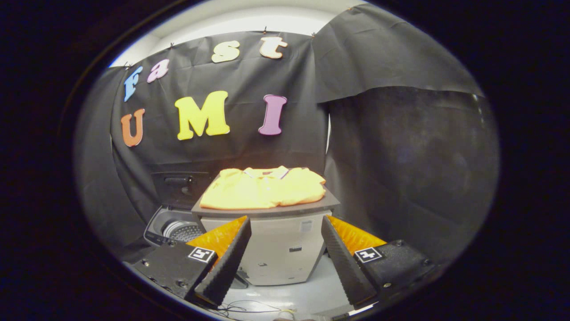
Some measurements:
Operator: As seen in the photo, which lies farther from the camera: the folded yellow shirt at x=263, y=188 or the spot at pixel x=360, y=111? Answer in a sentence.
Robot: The spot at pixel x=360, y=111 is further.
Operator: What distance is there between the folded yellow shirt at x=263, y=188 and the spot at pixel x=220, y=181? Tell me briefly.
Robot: Looks like 0.145 m.
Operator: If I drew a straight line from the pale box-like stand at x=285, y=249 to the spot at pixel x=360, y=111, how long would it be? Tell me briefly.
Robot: Roughly 0.711 m in a straight line.
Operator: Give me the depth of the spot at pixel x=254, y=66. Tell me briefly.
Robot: 0.691 m from the camera.
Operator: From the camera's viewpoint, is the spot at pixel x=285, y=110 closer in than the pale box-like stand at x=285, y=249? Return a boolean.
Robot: False
